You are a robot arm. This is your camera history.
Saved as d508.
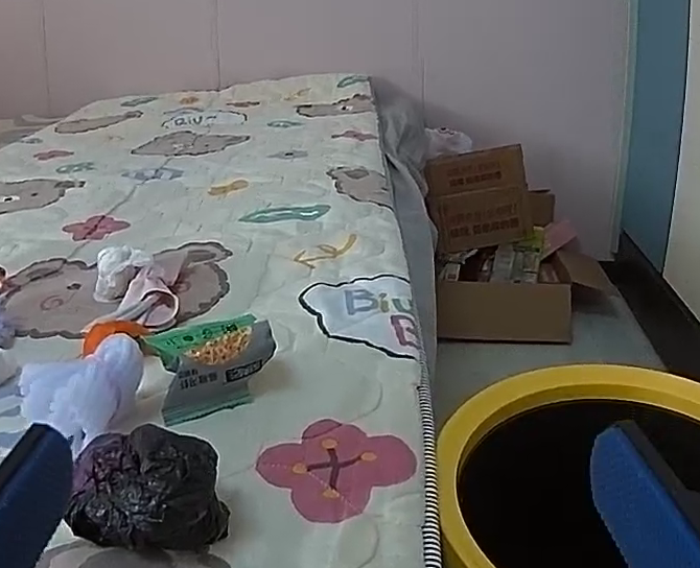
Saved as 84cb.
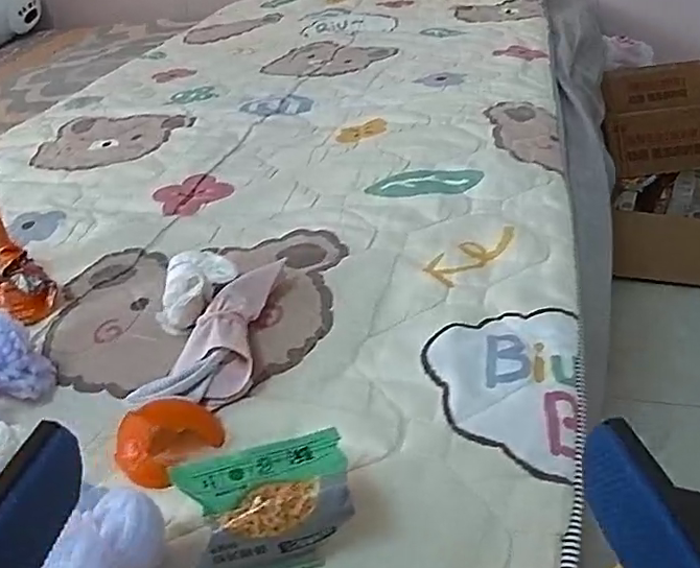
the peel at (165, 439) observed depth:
13 inches.
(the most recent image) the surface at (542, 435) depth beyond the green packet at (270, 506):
3 inches.
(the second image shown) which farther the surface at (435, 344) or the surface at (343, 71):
The surface at (343, 71).
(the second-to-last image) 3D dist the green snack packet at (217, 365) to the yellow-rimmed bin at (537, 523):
12 inches.
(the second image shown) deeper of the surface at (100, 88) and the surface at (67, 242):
The surface at (100, 88).
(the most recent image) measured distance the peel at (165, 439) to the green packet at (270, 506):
4 inches.
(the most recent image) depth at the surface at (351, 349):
16 inches.
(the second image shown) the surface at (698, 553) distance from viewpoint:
3 inches.
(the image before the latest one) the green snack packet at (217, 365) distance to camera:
15 inches.
